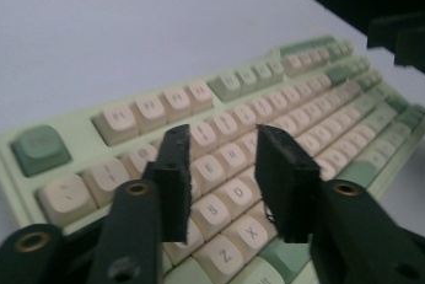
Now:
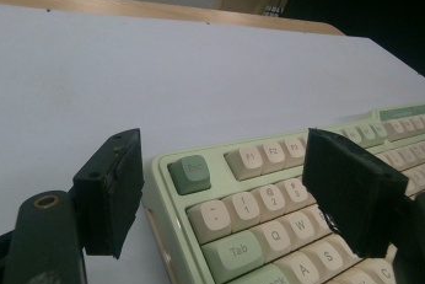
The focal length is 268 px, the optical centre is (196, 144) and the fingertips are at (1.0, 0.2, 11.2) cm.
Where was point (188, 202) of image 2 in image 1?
[38, 183]
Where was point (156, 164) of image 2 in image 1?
out of view
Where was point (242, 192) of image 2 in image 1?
[109, 159]
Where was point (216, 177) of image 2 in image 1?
[78, 147]
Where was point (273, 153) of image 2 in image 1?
[149, 108]
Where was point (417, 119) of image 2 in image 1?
[314, 52]
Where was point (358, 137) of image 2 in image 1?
[252, 77]
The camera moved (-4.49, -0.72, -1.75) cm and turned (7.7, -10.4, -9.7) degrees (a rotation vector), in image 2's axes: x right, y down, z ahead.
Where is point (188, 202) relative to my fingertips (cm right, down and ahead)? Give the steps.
Same point in image 1: (38, 183)
Lens distortion: small
Corrected for the turn = (38, 183) rotated by (-7.7, 10.4, 9.7) degrees = (88, 194)
Disparity in x = 88 - 188 = -100 px
Pixels from centre = 88 - 196 = -108 px
Depth = (focal length · move right - pixels from centre · move ahead) / disparity = (268 · (-4.49) - (-108) · (-1.75)) / (-100) = (-1203.32 - 189) / (-100) = -1392.32 / (-100) = 13.9 cm
Right of the camera = (x - centre x) · depth / focal length = (188 - 196) · 13.9 / 268 = -0.4 cm
Down from the camera = (y - centre y) · depth / focal length = (202 - 144) · 13.9 / 268 = 3.0 cm
From the fingertips = (right, down, depth) - fingertips = (-0.4, 3.0, 13.9) - (1.0, 0.2, 11.2) = (-1.4, 2.8, 2.7) cm
If I closed now, would that point be between the fingertips? no
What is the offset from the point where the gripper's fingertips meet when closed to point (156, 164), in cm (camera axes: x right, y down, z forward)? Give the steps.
Same point in image 1: out of view, so can't triangulate
Depth by eye ≈ 14.8 cm
Right of the camera = (x - centre x) · depth / focal length = (156 - 196) · 14.8 / 268 = -2.2 cm
Down from the camera = (y - centre y) · depth / focal length = (164 - 144) · 14.8 / 268 = 1.1 cm
From the fingertips = (right, down, depth) - fingertips = (-2.2, 1.1, 14.8) - (1.0, 0.2, 11.2) = (-3.2, 0.9, 3.6) cm
If I closed now, would that point be between the fingertips? no
